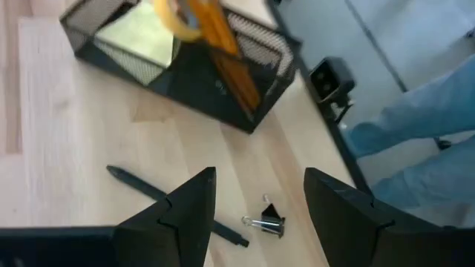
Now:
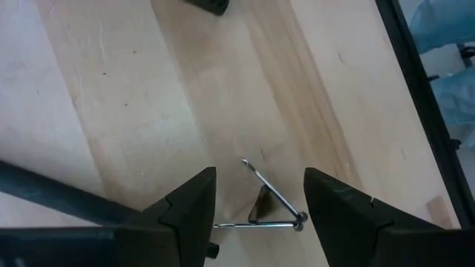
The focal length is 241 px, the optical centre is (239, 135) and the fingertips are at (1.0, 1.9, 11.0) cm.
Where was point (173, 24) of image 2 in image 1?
[229, 137]
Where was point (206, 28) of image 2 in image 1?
[244, 139]
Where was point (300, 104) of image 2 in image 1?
[288, 176]
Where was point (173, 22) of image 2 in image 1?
[229, 136]
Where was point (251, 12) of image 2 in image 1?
[264, 132]
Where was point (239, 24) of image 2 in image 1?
[259, 138]
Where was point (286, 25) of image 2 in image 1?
[281, 139]
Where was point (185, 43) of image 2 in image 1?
[234, 146]
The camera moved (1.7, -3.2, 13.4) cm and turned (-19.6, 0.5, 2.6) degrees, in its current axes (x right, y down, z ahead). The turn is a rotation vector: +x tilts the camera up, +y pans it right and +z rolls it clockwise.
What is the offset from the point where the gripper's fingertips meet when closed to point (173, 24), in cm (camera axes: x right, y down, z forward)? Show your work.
Match in image 1: (229, 137)
Lens distortion: small
Corrected for the turn = (229, 137) rotated by (19.6, -0.5, -2.6) degrees = (224, 52)
Parallax in x = 224 - 173 = 51 px
Pixels from centre = 224 - 239 = -15 px
Depth = (focal length * move right - pixels from centre * move ahead) / parallax = (241 * 1.7 - (-15) * 13.4) / 51 = (409.7 - (-201)) / 51 = 610.7 / 51 = 12.0 cm
Right of the camera = (x - centre x) * depth / focal length = (173 - 239) * 12.0 / 241 = -3.3 cm
Down from the camera = (y - centre y) * depth / focal length = (24 - 135) * 12.0 / 241 = -5.5 cm
Offset = (right, down, depth) - fingertips = (-3.3, -5.5, 12.0) - (1.0, 1.9, 11.0) = (-4.3, -7.4, 1.0) cm
Between the fingers? no
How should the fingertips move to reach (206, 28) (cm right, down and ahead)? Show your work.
Match in image 1: (244, 139)
Lens distortion: small
Corrected for the turn = (244, 139) rotated by (19.6, -0.5, -2.6) degrees = (240, 53)
Parallax in x = 240 - 206 = 34 px
Pixels from centre = 240 - 239 = 1 px
Depth = (focal length * move right - pixels from centre * move ahead) / parallax = (241 * 1.7 - 1 * 13.4) / 34 = (409.7 - 13.4) / 34 = 396.3 / 34 = 11.7 cm
Right of the camera = (x - centre x) * depth / focal length = (206 - 239) * 11.7 / 241 = -1.6 cm
Down from the camera = (y - centre y) * depth / focal length = (28 - 135) * 11.7 / 241 = -5.2 cm
Offset = (right, down, depth) - fingertips = (-1.6, -5.2, 11.7) - (1.0, 1.9, 11.0) = (-2.6, -7.1, 0.7) cm
Between the fingers? no
